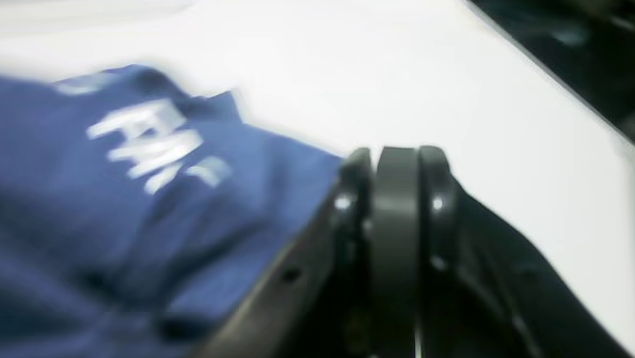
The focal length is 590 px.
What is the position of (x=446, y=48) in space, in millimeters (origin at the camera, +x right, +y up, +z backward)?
(117, 117, -523)

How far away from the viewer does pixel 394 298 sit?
90 millimetres

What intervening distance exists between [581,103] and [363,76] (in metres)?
0.18

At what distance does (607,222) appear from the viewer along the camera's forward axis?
1.144ft

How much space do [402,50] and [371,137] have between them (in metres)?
0.13

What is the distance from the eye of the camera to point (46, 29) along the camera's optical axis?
545mm

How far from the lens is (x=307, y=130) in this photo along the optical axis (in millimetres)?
432

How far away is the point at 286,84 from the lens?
47.7cm

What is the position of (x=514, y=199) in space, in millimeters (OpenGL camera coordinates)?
(130, -13, -369)

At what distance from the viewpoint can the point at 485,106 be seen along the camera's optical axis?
1.488 feet

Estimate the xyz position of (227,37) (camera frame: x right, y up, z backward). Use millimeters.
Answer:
(-71, 118, -534)

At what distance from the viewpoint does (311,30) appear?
0.55 meters

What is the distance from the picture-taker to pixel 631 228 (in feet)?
1.13

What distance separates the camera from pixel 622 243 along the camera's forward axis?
0.34 m
